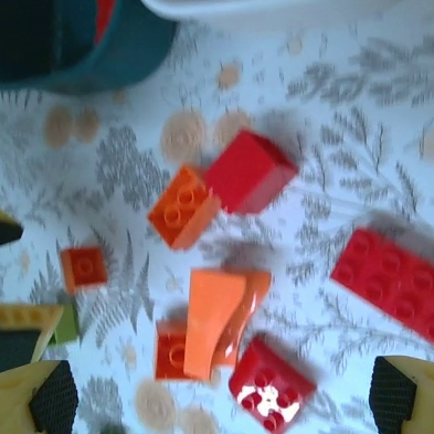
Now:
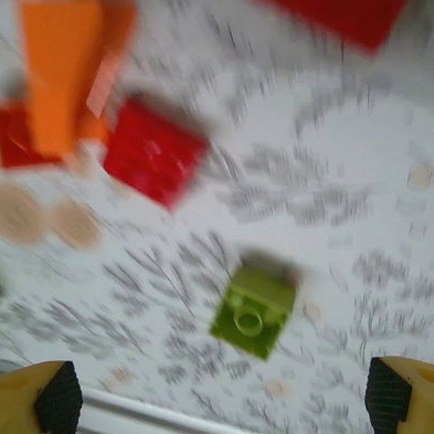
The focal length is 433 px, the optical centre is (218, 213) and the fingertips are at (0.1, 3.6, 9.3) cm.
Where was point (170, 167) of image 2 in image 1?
[281, 397]
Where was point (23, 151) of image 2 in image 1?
[173, 366]
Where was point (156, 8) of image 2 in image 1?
[284, 279]
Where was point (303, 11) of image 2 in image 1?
[389, 310]
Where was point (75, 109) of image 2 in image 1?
[216, 346]
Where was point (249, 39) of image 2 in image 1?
[351, 312]
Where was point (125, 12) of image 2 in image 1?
[261, 281]
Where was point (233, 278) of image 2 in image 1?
out of view
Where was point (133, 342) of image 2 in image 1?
out of view
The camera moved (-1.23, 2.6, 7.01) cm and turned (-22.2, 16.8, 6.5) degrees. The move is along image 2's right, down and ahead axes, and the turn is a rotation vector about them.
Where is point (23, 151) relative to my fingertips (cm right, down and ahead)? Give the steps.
Match in image 1: (173, 366)
Lens distortion: small
Without the rotation = (173, 366) rotated by (22.2, -16.8, -6.5) degrees = (51, 207)
Disparity in y = 207 − 151 = 56 px
Pixels from centre = 207 − 213 = -6 px
Depth = (focal length × move down − pixels from centre × move ahead) ÷ disparity = (433 × 2.6 − (-6) × 7.01) ÷ 56 = (1125.8 − (-42.06)) ÷ 56 = 1167.86 ÷ 56 = 20.9 cm
Right of the camera = (x − centre x) × depth ÷ focal length = (23 − 218) × 20.9 ÷ 433 = -9.4 cm
Down from the camera = (y − centre y) × depth ÷ focal length = (151 − 213) × 20.9 ÷ 433 = -3.0 cm
Offset = (right, down, depth) − fingertips = (-9.4, -3.0, 20.9) − (0.1, 3.6, 9.3) = (-9.5, -6.6, 11.6) cm
If I closed now, would that point be between the fingertips? no
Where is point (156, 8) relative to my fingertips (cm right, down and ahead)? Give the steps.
Match in image 1: (284, 279)
Lens distortion: small
Without the rotation = (284, 279) rotated by (22.2, -16.8, -6.5) degrees = (152, 107)
Disparity in y = 107 − 8 = 99 px
Pixels from centre = 107 − 213 = -106 px
Depth = (focal length × move down − pixels from centre × move ahead) ÷ disparity = (433 × 2.6 − (-106) × 7.01) ÷ 99 = (1125.8 − (-743.06)) ÷ 99 = 1868.86 ÷ 99 = 18.9 cm
Right of the camera ≈ -2.7 cm
Down from the camera ≈ -9.1 cm
Offset = (right, down, depth) − fingertips = (-2.7, -9.1, 18.9) − (0.1, 3.6, 9.3) = (-2.8, -12.7, 9.6) cm
If I closed now, would that point be between the fingertips? no
